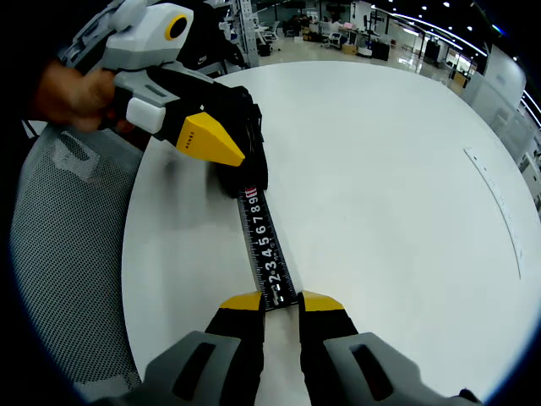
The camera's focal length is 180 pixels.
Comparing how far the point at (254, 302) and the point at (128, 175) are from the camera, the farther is the point at (128, 175).
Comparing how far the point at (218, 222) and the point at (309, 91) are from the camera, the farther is the point at (309, 91).
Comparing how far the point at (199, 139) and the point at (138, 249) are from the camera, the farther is the point at (138, 249).
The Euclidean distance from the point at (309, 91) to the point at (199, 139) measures 0.261 m.
